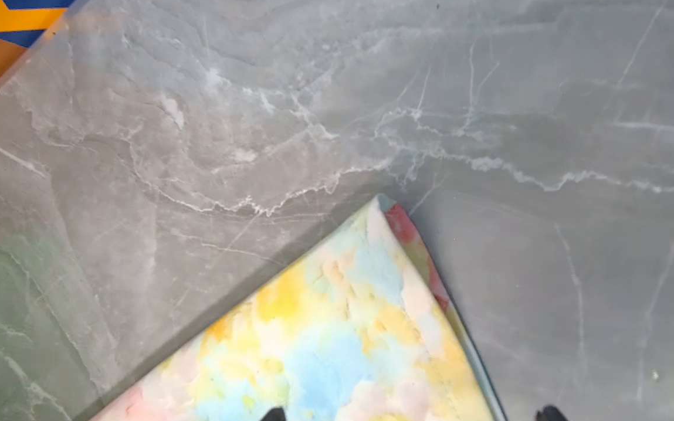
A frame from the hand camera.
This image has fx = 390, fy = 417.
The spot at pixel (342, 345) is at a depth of 0.158 metres.
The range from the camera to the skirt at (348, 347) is 0.157 metres.
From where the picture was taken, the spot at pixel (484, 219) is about 0.135 metres away.
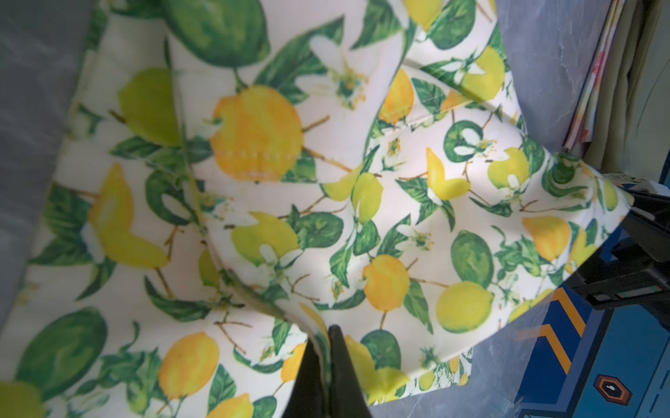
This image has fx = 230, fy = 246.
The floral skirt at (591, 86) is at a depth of 0.293 metres.
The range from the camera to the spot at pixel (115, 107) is 0.065 metres.
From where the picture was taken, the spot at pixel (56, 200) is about 0.064 metres away.
